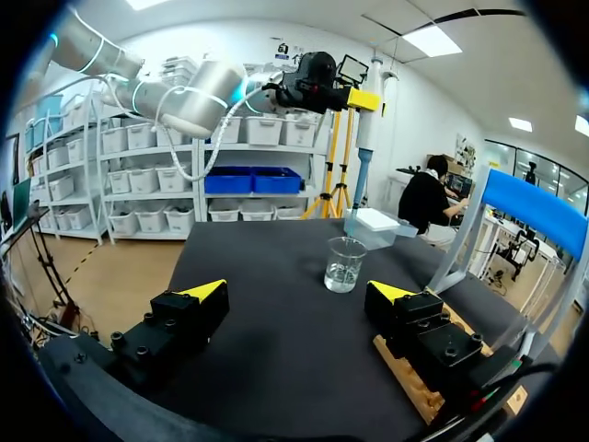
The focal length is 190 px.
At what distance from the camera does the point at (196, 232) appear?
Answer:
0.46 metres.
Can you tell how far the point at (281, 56) is from the camera?
Answer:
1.68 metres.
Which is nearer in depth, the point at (295, 52) or the point at (435, 133)?
Answer:
The point at (295, 52).
